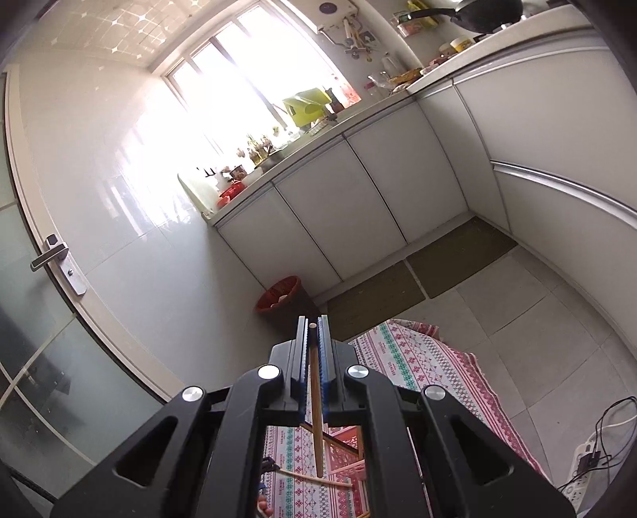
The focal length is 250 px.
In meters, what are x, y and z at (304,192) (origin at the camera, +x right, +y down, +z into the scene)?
(-0.045, -0.332, 1.113)

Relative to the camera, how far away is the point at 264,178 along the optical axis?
3.555 ft

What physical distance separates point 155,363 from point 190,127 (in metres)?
1.673

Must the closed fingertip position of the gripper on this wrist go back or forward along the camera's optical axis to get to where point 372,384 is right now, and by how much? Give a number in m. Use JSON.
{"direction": "back", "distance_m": 0.061}

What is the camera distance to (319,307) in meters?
1.401

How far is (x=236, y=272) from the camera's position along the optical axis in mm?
1205

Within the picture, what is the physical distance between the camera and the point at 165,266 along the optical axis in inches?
31.49

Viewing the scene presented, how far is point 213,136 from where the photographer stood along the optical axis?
1549 millimetres

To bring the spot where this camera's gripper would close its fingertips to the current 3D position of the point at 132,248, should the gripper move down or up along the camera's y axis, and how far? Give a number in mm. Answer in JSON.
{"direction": "up", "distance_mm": 92}

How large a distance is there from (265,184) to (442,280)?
91.3 centimetres

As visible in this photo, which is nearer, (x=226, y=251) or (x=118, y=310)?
(x=118, y=310)

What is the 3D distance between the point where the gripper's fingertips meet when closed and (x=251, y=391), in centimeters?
6.7

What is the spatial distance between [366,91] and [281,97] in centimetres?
58.6

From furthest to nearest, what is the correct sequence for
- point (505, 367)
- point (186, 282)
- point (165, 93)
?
point (165, 93)
point (186, 282)
point (505, 367)

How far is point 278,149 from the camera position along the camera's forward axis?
1478mm

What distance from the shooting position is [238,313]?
1.065m

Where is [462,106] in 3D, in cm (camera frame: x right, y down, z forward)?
(49.5, -52.8, 58.6)

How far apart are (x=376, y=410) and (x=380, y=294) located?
1156mm

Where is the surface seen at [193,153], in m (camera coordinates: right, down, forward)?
(-0.793, -0.727, 1.356)

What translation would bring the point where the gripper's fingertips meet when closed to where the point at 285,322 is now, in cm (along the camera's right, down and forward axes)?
(-13.5, 23.6, 99.0)

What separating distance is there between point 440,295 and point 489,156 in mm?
579

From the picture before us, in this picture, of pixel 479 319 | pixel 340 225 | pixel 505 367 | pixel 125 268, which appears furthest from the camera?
pixel 340 225

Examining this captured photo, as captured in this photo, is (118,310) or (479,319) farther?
(479,319)

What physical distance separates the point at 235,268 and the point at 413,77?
54.53 inches

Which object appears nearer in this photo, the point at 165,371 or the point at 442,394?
the point at 442,394

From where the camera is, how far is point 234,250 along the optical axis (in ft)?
4.170

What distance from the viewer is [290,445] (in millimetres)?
454
